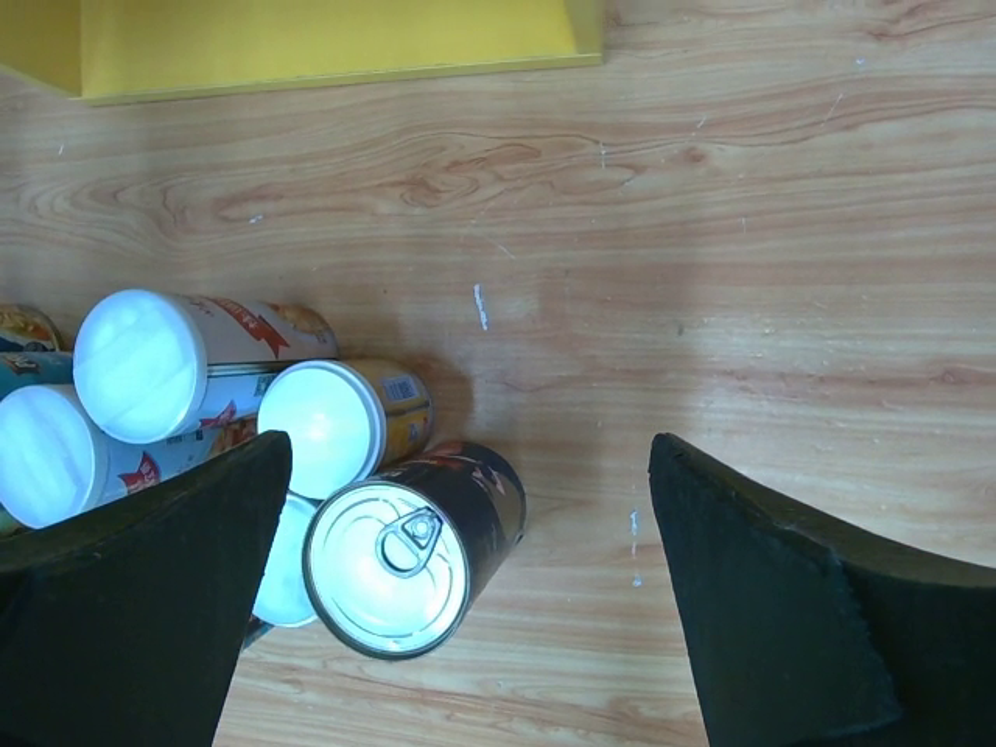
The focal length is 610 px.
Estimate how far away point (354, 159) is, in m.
0.355
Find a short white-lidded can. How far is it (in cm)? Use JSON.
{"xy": [167, 364], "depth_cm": 25.1}
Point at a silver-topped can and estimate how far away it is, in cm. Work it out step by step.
Location: (406, 545)
Endpoints: (385, 472), (456, 630)
Size in pixels = sqrt((456 - 385)^2 + (630 - 472)^2) = 173 px
Physical size ≈ 6.8 cm
Depth = focal length * physical size / size in pixels = 610 * 6.8 / 173 = 24.0 cm
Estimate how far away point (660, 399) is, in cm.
31.5
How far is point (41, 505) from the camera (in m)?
0.272
